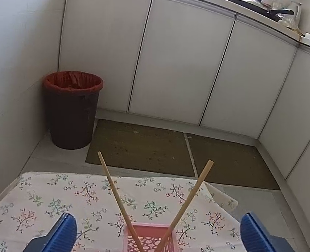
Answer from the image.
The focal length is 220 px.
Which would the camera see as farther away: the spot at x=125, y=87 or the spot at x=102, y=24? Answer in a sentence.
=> Of the spot at x=125, y=87 and the spot at x=102, y=24, the one farther from the camera is the spot at x=125, y=87.
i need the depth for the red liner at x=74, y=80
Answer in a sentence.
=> The red liner at x=74, y=80 has a depth from the camera of 1014mm.
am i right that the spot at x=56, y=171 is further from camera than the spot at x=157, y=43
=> no
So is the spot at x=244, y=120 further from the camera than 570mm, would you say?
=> yes
